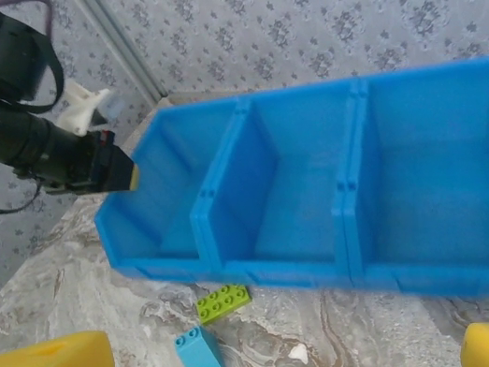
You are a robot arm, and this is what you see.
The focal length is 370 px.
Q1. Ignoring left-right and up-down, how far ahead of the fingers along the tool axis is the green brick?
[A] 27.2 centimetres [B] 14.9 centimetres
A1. A

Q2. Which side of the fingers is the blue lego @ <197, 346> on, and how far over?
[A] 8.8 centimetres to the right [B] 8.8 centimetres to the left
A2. B

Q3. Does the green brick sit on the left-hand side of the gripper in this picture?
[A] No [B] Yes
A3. B

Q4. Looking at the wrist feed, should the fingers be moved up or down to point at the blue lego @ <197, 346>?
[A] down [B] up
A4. A

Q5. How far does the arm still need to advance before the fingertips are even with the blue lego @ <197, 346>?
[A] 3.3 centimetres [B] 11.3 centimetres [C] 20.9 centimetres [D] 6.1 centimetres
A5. C

